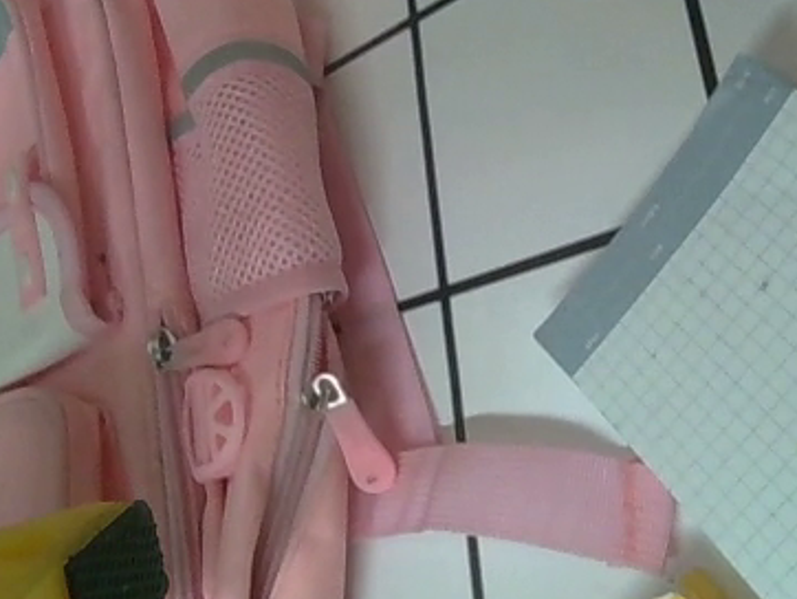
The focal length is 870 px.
Prompt: Of the two objects the grey strip at pixel (747,97) and the bag at pixel (82,267), which is at the smaller distance from the gripper's fingertips?
Response: the grey strip

Prompt: Based on this photo, does the pink strap at pixel (591,505) appear right of the end effector? Yes or no?
Response: yes

Prompt: The pink strap at pixel (591,505) stays where it is. Does the grey strip at pixel (747,97) need to move up or down in the image to get there?
Response: down

Prompt: If the camera-carrying gripper advances 5.7 cm, do the fingertips travel past the point even with the pink strap at pixel (591,505)? Yes or no?
Response: no

